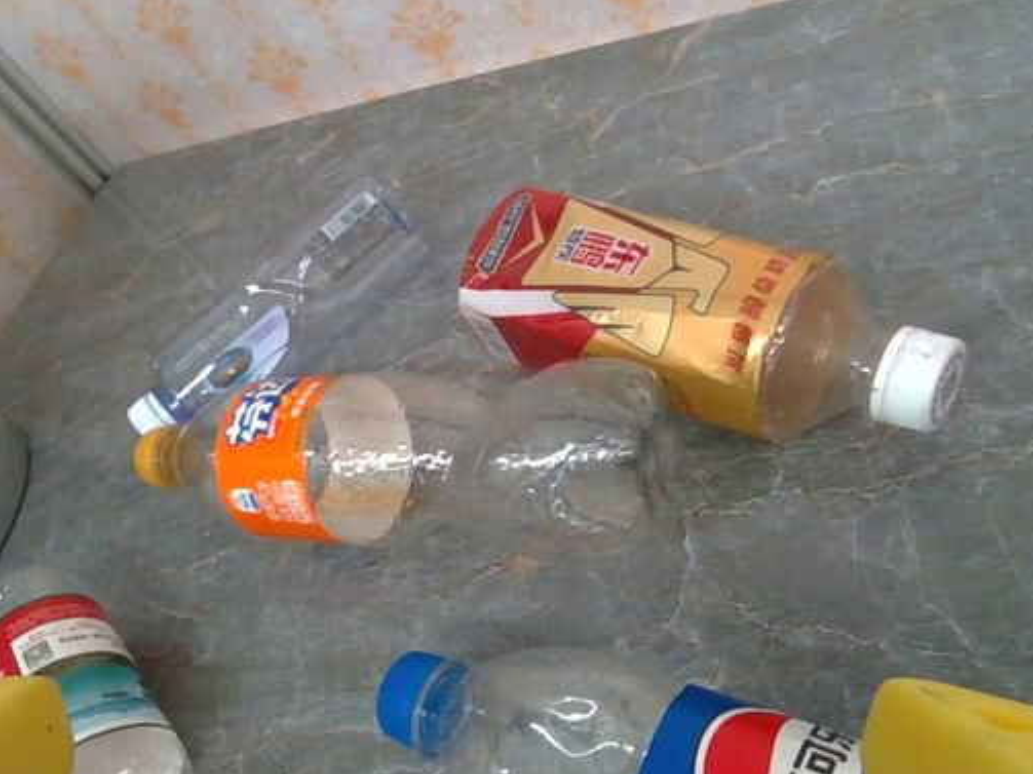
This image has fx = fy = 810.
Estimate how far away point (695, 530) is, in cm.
28.6
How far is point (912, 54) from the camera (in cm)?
37.1
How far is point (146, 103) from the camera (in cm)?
70.1
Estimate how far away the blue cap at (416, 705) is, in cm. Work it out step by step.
Physical span ≈ 2.8 cm
Opposite edges: (405, 744), (433, 654)
Span in the image = √((433 − 405)² + (744 − 654)²) = 94 px
Distance from the camera = focal length × physical span / span in the image = 810 × 2.8 / 94 = 24.1 cm
